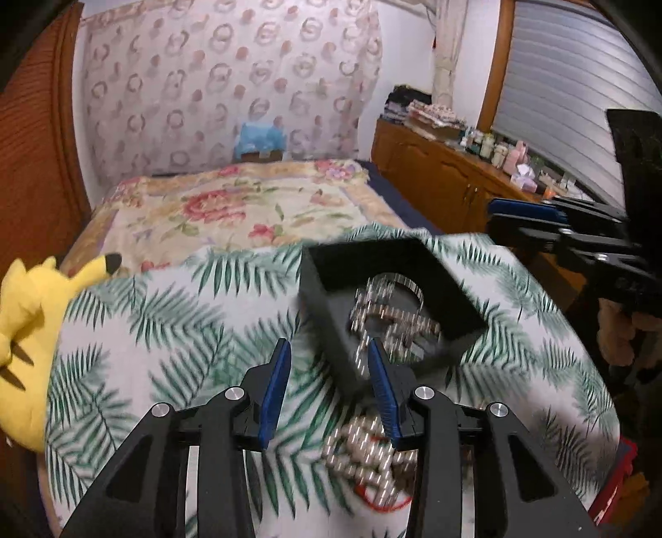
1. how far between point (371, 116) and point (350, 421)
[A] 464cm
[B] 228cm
B
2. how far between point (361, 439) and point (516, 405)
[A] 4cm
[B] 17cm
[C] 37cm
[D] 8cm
B
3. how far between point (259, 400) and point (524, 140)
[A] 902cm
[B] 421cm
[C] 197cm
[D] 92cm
C
